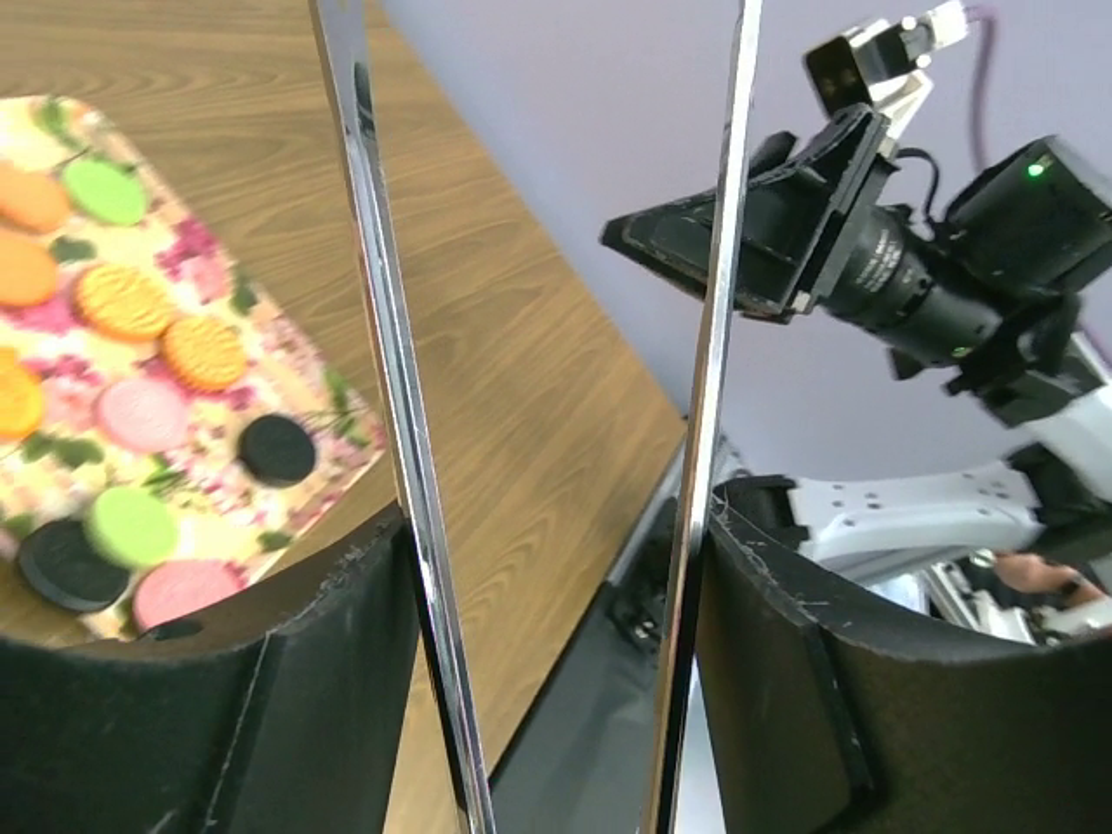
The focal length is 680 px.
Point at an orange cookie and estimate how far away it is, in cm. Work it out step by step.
Pixel: (202, 348)
Opposite edges: (186, 318), (222, 390)
Apparent span = √((222 - 186)² + (390 - 318)²) = 80 px
Actual span ≈ 4.9 cm
Distance from the camera = focal length · actual span / apparent span = 680 · 4.9 / 80 = 41.7 cm
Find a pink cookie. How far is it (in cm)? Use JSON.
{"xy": [141, 412], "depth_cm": 36.7}
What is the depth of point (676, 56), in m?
0.74
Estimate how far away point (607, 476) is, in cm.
68.8
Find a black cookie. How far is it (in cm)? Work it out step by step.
Pixel: (59, 563)
Opposite edges: (35, 531), (106, 608)
Apparent span = √((106 - 35)² + (608 - 531)²) = 105 px
Actual span ≈ 4.5 cm
Distance from the camera = focal length · actual span / apparent span = 680 · 4.5 / 105 = 29.1 cm
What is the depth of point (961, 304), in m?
0.35
